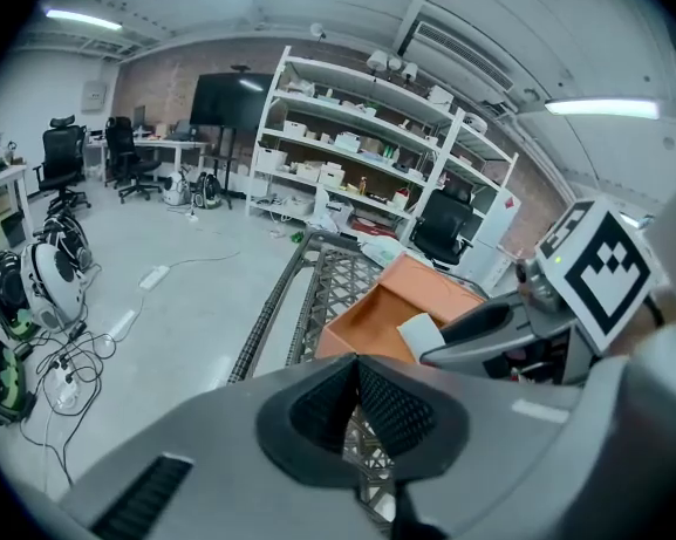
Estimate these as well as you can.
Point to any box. (383,314)
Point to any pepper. I can't tell, because I don't see any pepper.
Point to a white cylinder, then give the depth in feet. (421,332), 0.5 ft
